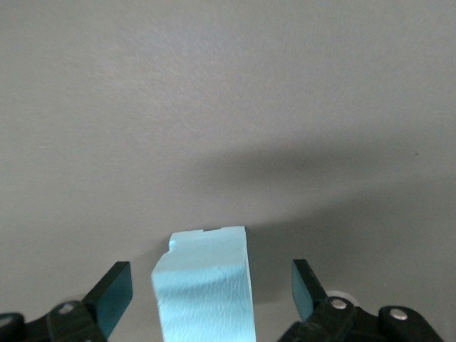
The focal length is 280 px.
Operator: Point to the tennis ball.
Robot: no tennis ball in view
